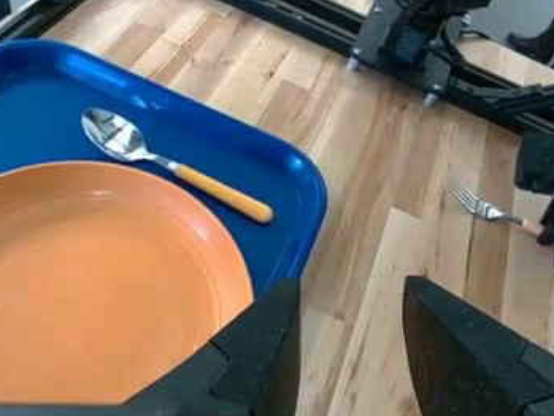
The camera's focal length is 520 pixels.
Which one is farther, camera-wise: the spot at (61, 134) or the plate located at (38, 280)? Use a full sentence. Measured from the camera, the farther of the spot at (61, 134) and the plate located at (38, 280) is the spot at (61, 134).
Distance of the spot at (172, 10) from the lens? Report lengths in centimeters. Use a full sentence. The estimated depth of the spot at (172, 10) from the camera is 63.6 centimeters.
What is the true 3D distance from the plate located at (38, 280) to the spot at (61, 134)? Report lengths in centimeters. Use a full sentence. As the crow flies, the plate located at (38, 280) to the spot at (61, 134) is 15.5 centimeters.
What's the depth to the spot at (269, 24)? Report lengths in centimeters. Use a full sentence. From the lens, the spot at (269, 24) is about 66.0 centimeters away.
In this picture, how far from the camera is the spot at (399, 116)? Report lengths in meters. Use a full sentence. Measured from the camera, the spot at (399, 116) is 0.613 meters away.
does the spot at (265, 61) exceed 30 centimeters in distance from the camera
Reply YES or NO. YES
